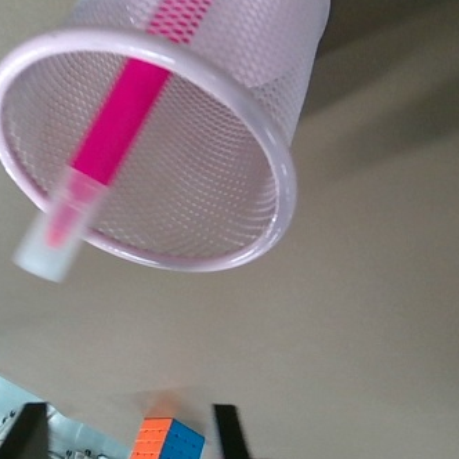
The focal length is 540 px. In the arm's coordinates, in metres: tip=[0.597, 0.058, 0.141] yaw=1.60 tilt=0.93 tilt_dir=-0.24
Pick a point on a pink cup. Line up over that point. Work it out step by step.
Pink cup: pixel (173, 100)
Where the gripper would land: (243, 116)
Gap right in the picture ≈ -0.026 m
Gap up in the picture ≈ 0.022 m
Picture right, in the arm's axes = (cos(yaw), sin(yaw)) = (cos(1.60), sin(1.60)) = (-0.029, 1.000)
Picture up, in the arm's axes = (-sin(yaw), cos(yaw)) = (-1.000, -0.029)
Move = gap right · picture right + gap up · picture up = -0.026 · (-0.029, 1.000) + 0.022 · (-1.000, -0.029) = (-0.021, -0.027) m
Target = tip + move = (0.597, 0.058) + (-0.021, -0.027) = (0.576, 0.031) m
Length of the move = √((-0.021)² + (-0.027)²) = 0.034 m
Lined up before moving (within 0.02 m)? 0.034 ≥ 0.02, so no
